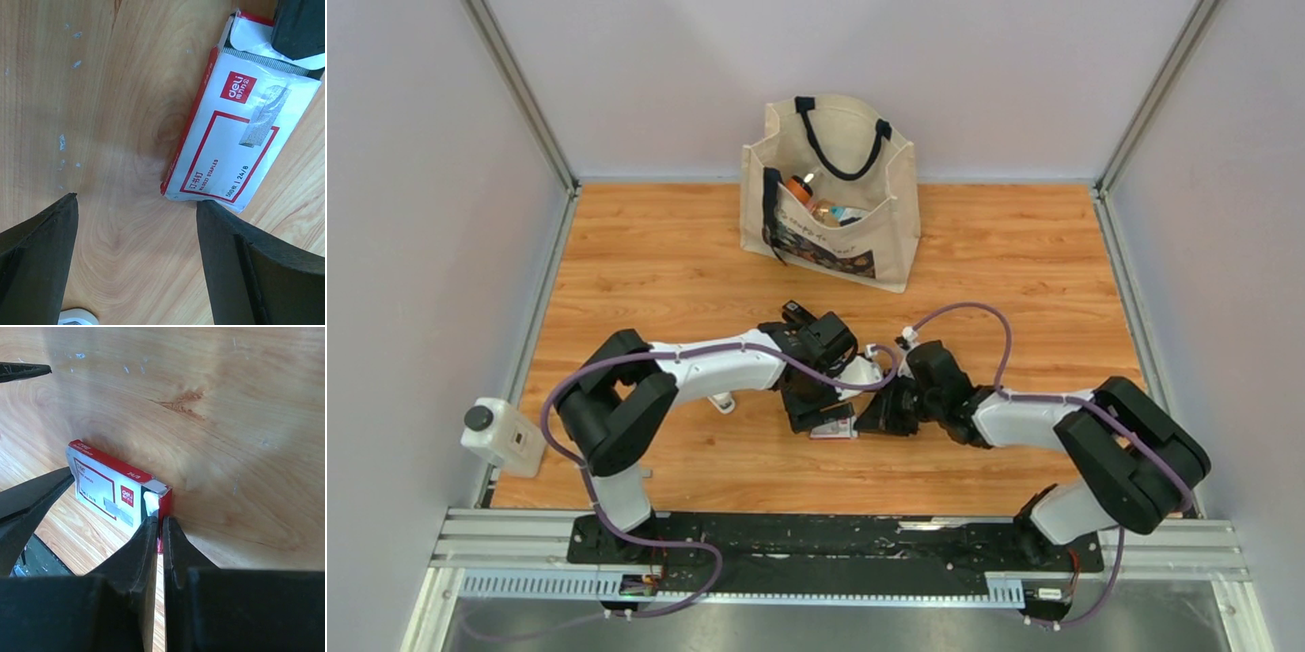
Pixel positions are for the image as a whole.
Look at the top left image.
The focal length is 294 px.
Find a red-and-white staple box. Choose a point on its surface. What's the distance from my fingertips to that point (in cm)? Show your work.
Where the fingertips would meet: pixel (136, 199), depth ≈ 14.9 cm
Red-and-white staple box: pixel (236, 135), depth ≈ 11.5 cm
Ahead = object depth − fingertip depth = 11.5 − 14.9 = -3.4 cm
Right of the fingertips ≈ 4.0 cm
Down from the fingertips ≈ -2.9 cm
Distance = √(ahead² + right² + down²) = √((-3.4)² + 4.0² + (-2.9)²) = 6.0 cm
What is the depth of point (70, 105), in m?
0.125
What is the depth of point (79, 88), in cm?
12.1
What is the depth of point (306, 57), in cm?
9.3
